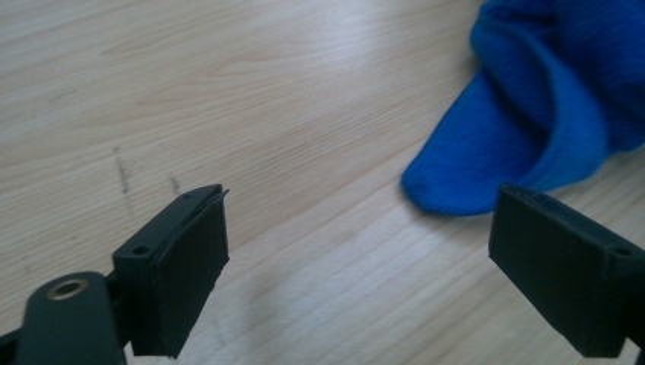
<question>In the actual world, pixel 158,333 is how far from the cloth at pixel 516,143 in m?</question>
<answer>About 0.159 meters, straight-line.</answer>
<question>how far away is pixel 282,306 from pixel 594,79
In m, please.</question>
<answer>It's about 0.157 meters.</answer>
<question>How far back from the lens is the cloth at pixel 516,143 in m?</question>
<answer>It's about 0.154 meters away.</answer>
<question>Estimate the distance from the camera to pixel 282,306. In m, please.</question>
<answer>About 0.122 meters from the camera.</answer>
<question>Of pixel 552,245 and pixel 196,329, which lies nearer to the camera?</question>
<answer>Should be pixel 552,245.</answer>
<question>How far is pixel 455,248 from pixel 552,245 in m?</question>
<answer>It's about 0.063 meters.</answer>
<question>I want to know how far pixel 594,79 is from the camera. In m, please.</question>
<answer>0.137 meters, roughly.</answer>
